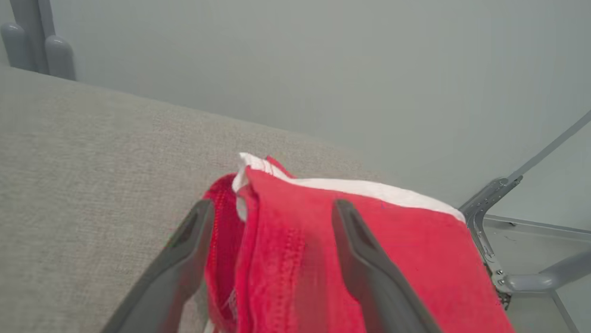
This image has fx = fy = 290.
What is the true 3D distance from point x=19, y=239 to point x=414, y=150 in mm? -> Approximately 717 mm.
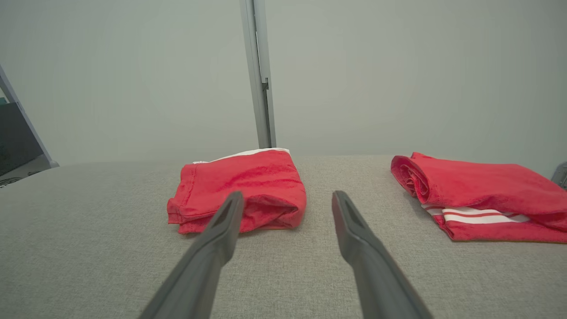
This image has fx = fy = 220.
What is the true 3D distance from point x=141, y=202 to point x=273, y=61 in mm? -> Approximately 561 mm.
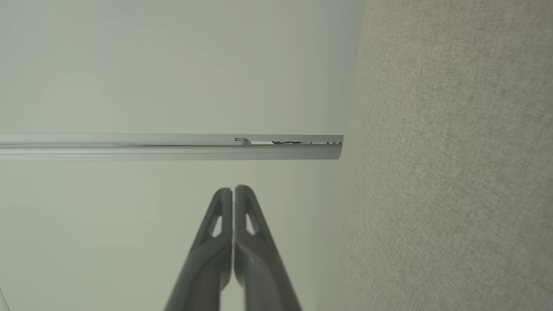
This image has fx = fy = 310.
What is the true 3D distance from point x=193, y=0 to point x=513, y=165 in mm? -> Approximately 616 mm.
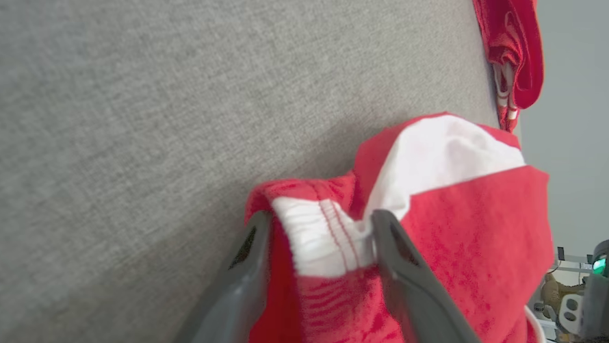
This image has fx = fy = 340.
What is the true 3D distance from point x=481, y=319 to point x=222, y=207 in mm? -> Approximately 116 mm.
